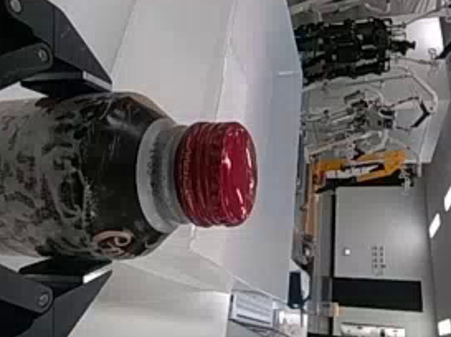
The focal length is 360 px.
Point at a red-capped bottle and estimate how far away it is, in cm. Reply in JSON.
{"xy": [90, 174], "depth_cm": 11.7}
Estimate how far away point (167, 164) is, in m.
0.121
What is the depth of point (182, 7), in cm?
27.0
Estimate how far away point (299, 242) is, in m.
4.435
